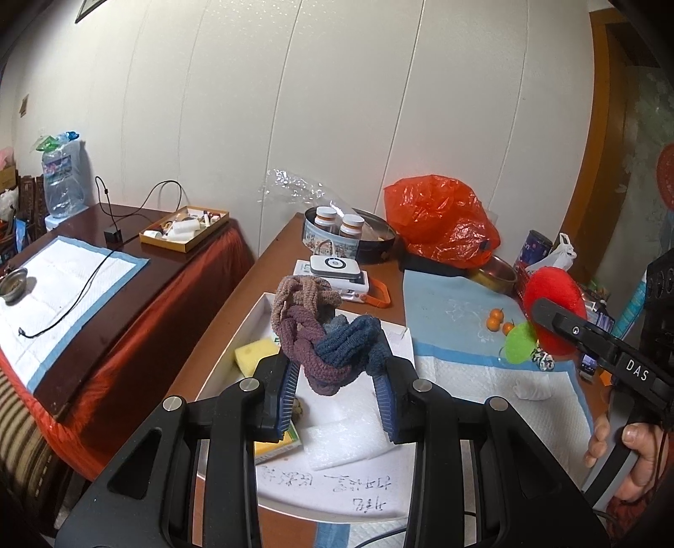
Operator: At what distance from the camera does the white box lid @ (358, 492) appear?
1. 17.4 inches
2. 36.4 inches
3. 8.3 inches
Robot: 3.
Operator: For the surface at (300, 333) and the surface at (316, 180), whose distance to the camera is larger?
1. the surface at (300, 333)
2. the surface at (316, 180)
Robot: 2.
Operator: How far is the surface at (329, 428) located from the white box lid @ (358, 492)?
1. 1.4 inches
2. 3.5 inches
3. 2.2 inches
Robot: 2.
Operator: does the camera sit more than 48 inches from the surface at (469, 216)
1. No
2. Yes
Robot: 1.
